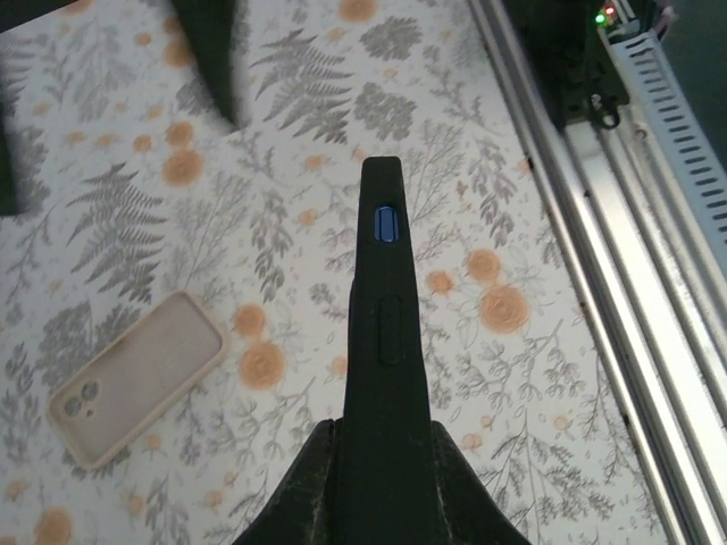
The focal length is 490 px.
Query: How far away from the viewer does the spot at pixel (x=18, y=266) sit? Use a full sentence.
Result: The distance between the camera and the spot at pixel (x=18, y=266) comes out to 46.8 cm.
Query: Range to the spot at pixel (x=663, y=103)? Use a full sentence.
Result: From where the picture was taken, the spot at pixel (x=663, y=103) is about 43.7 cm away.
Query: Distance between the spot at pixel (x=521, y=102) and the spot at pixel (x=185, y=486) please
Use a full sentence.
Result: A straight line from the spot at pixel (x=521, y=102) to the spot at pixel (x=185, y=486) would be 44.2 cm long.
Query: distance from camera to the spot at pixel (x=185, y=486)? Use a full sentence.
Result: The range from the camera to the spot at pixel (x=185, y=486) is 38.3 cm.
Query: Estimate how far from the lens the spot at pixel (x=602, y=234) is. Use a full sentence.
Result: The distance between the camera and the spot at pixel (x=602, y=234) comes out to 41.0 cm.
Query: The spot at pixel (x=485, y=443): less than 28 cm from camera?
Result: No.
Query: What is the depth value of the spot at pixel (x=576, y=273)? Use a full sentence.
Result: The distance between the camera and the spot at pixel (x=576, y=273) comes out to 40.1 cm.
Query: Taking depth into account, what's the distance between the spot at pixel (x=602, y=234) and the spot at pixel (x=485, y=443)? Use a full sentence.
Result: The spot at pixel (x=485, y=443) lies at a distance from the spot at pixel (x=602, y=234) of about 19.9 cm.
